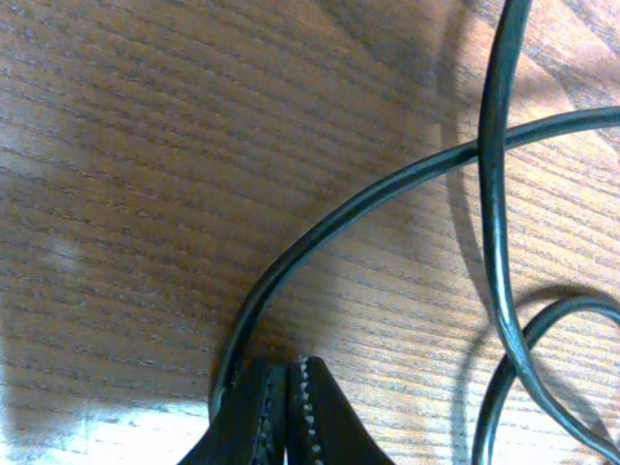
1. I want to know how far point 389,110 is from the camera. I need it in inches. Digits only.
3.6
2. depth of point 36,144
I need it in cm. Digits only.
7.1
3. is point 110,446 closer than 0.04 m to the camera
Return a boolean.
False
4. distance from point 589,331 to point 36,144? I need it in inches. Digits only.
6.0
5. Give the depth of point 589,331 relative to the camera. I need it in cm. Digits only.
13.2
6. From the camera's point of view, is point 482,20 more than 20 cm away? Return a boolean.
False
